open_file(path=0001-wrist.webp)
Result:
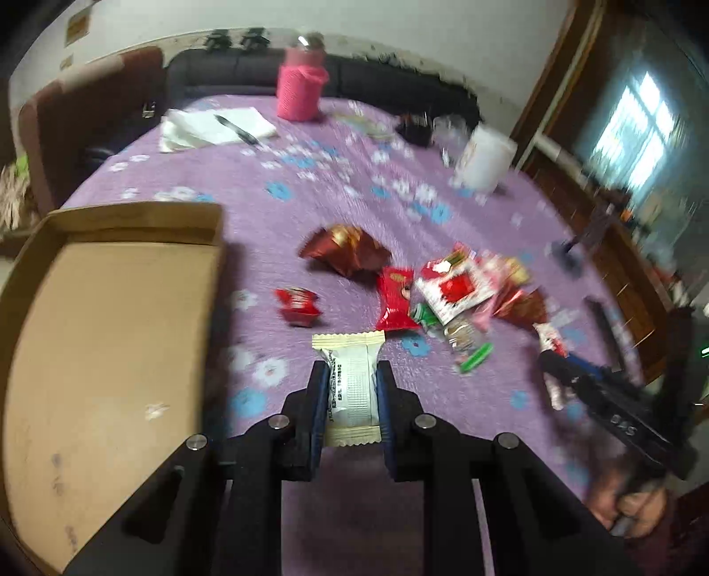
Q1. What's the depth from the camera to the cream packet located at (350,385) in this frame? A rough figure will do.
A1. 12 cm.

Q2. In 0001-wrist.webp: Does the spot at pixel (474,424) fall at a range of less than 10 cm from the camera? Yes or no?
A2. No.

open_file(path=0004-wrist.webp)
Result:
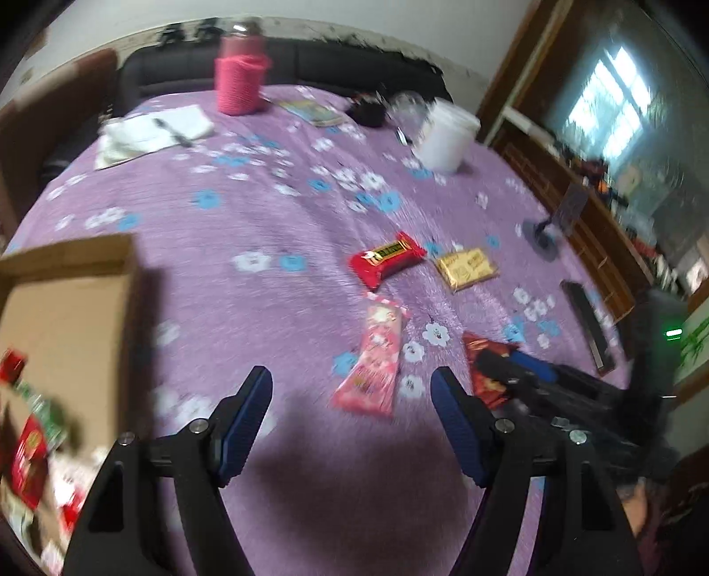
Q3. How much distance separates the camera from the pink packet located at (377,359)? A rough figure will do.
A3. 17 cm.

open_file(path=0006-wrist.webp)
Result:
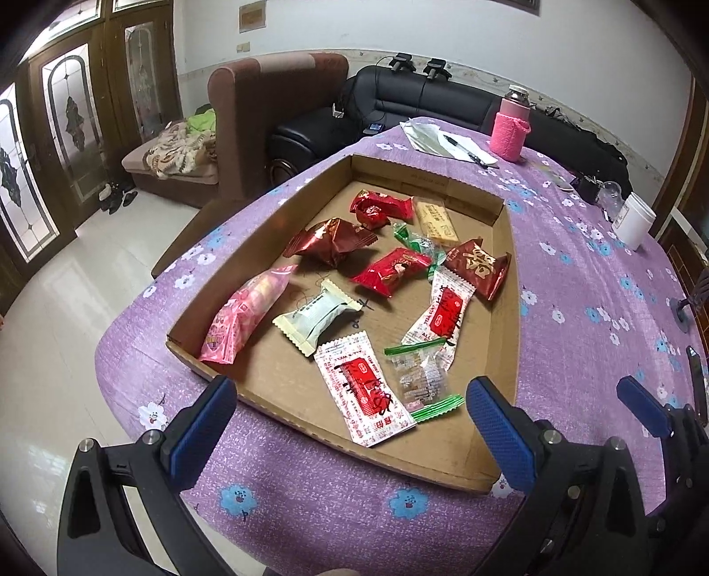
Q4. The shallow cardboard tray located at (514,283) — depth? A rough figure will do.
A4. 19 cm.

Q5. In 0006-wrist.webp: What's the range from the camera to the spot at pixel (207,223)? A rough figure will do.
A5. 73 cm.

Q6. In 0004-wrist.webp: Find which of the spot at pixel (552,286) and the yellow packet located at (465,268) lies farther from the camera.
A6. The spot at pixel (552,286).

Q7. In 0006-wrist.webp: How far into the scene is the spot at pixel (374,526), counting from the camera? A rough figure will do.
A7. 11 cm.

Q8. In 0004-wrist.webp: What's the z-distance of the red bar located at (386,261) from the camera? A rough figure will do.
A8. 22 cm.

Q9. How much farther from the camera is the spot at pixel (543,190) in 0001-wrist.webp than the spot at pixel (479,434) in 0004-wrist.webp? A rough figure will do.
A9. 97 cm.

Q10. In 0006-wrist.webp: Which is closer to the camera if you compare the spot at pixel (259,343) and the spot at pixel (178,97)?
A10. The spot at pixel (259,343).

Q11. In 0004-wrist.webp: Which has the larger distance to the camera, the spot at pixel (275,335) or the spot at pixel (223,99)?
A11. The spot at pixel (223,99).

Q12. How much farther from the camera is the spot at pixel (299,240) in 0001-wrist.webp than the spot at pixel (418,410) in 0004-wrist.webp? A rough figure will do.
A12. 6 cm.

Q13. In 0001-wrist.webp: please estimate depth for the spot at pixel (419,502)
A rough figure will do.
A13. 13 cm.

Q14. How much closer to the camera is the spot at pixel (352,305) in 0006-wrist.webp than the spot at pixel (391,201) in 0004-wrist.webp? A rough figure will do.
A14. 8 cm.

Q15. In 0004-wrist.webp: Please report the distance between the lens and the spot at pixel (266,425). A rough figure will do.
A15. 14 cm.

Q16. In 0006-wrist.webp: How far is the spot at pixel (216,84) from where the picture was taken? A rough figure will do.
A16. 83 cm.

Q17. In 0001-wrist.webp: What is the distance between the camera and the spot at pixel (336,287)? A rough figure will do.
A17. 21 cm.

